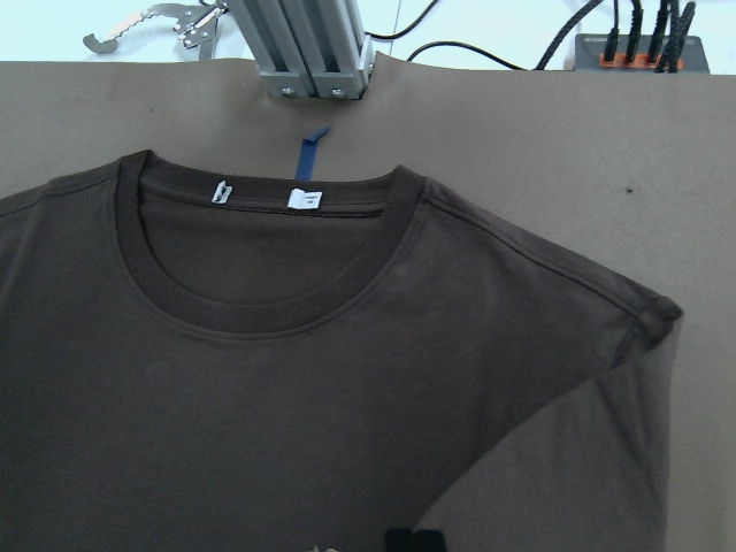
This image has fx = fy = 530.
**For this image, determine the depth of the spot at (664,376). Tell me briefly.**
It's roughly 10.0 inches from the lens.

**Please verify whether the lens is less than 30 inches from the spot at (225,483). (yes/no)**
Yes.

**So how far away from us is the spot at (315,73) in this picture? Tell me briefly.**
Depth: 12.6 inches.

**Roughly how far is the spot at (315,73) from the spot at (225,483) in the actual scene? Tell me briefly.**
roughly 9.3 inches

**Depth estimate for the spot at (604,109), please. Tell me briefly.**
I'd estimate 12.2 inches.

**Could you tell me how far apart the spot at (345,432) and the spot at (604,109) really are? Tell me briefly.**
Approximately 9.2 inches.

